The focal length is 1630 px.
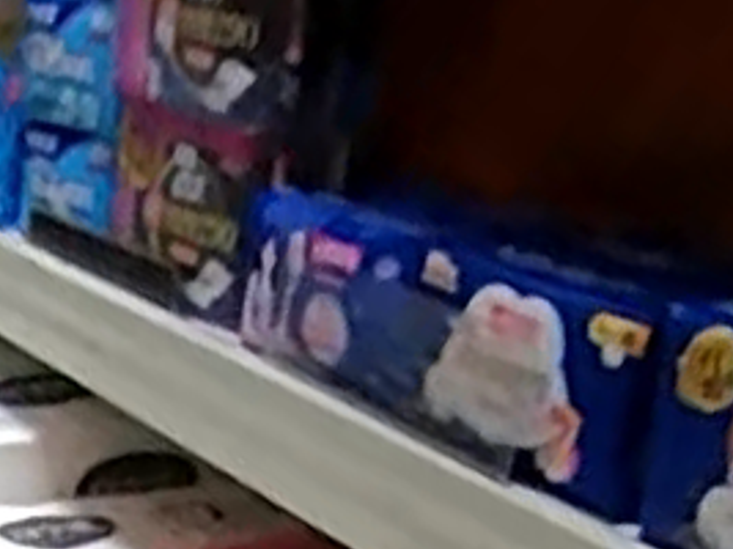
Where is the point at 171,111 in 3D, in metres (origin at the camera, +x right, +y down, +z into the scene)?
(-0.110, -0.092, 0.915)

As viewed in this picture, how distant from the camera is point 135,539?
41.81 inches

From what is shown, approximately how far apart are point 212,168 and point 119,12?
12.1 centimetres

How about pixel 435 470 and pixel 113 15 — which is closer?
pixel 435 470

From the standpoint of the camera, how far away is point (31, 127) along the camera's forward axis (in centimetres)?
105.1

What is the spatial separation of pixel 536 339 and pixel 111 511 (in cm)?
48.5

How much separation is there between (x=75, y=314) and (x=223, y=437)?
0.17 metres

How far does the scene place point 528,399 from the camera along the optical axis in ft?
2.23

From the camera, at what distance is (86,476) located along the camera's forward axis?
1.14 meters

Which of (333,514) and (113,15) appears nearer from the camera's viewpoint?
(333,514)

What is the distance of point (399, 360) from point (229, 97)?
0.20 m

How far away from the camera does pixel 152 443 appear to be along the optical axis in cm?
113.5

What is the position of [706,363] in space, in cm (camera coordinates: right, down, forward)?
(12.3, 3.3, 60.1)

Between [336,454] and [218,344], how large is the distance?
0.435ft

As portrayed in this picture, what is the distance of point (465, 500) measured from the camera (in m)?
0.69

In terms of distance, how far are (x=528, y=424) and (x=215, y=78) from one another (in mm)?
295

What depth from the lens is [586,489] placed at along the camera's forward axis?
2.182 feet

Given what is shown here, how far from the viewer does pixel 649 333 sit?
63.2cm

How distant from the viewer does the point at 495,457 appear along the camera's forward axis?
0.69 metres

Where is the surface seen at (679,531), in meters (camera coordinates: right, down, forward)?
(0.118, 0.097, 0.622)
